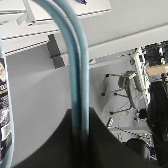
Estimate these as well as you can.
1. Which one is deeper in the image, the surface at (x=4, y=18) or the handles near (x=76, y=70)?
the surface at (x=4, y=18)
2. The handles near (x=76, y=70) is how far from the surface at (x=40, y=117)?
58.0 in
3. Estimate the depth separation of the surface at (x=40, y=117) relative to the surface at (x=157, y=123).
44.8 in
